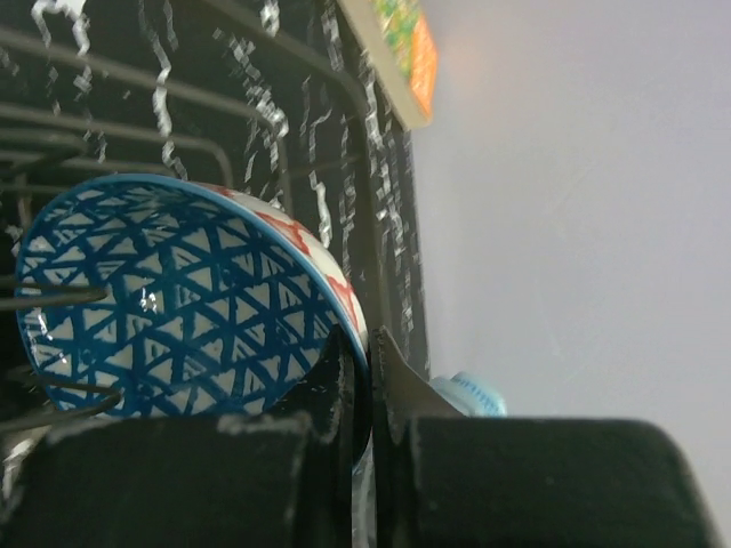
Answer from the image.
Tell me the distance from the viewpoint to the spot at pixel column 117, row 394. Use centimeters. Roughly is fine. 17
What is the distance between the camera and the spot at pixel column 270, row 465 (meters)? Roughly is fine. 0.03
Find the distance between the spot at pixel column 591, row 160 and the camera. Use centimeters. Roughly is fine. 50
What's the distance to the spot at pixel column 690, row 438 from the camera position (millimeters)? 485
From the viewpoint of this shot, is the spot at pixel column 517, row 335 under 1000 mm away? yes
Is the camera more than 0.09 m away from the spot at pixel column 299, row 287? yes
